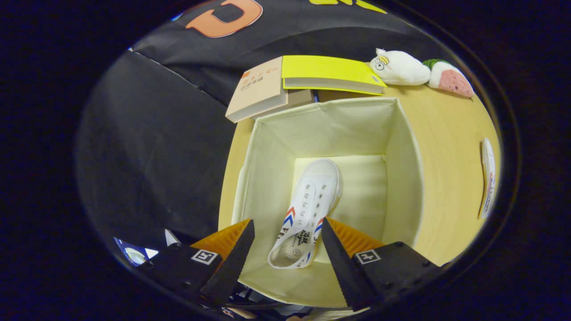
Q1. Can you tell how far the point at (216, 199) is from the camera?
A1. 75.5 centimetres.

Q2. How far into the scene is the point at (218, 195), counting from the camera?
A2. 76.7 centimetres.

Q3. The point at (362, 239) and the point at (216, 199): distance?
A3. 84.6 centimetres.

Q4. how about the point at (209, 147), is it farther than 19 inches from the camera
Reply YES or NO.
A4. YES.

